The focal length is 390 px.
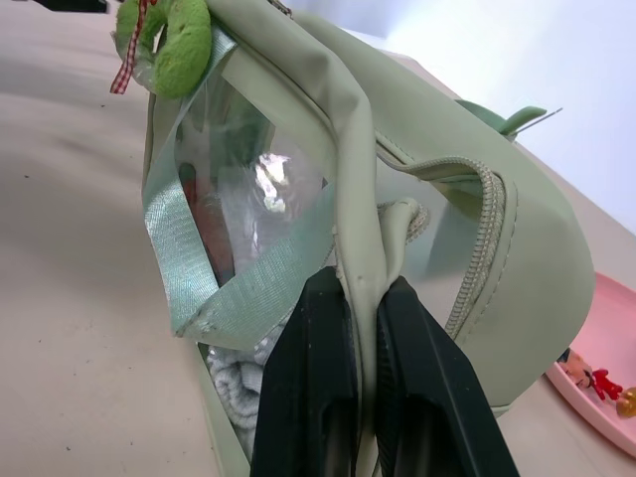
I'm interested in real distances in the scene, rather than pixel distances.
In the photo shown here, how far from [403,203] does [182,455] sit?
6.19 inches

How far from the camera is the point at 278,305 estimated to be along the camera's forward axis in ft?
0.426

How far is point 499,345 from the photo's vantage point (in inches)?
4.08

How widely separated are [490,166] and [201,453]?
0.173 m

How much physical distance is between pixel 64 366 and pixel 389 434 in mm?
185

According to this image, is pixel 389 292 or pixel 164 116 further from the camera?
pixel 164 116

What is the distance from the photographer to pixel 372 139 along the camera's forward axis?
10.2 centimetres

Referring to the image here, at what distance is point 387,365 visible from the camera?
0.066 m

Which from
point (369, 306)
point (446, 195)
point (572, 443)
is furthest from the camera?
point (572, 443)

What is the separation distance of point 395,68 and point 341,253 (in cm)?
8.5

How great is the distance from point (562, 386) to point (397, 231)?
26.0cm

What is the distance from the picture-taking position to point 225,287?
138 mm

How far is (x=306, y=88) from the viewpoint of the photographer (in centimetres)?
13.1

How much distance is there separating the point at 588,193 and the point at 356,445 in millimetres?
699

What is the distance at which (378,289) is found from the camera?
78mm

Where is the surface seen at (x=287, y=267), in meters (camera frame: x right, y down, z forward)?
(-0.008, 0.009, 0.124)

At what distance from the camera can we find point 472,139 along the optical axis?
114 mm

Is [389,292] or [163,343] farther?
[163,343]

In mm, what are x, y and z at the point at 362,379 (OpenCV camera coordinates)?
(9, 26, 72)

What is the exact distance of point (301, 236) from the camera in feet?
0.398

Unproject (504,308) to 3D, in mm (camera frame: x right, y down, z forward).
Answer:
(48, 18, 99)

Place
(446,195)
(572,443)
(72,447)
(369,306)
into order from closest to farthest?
(369,306)
(446,195)
(72,447)
(572,443)
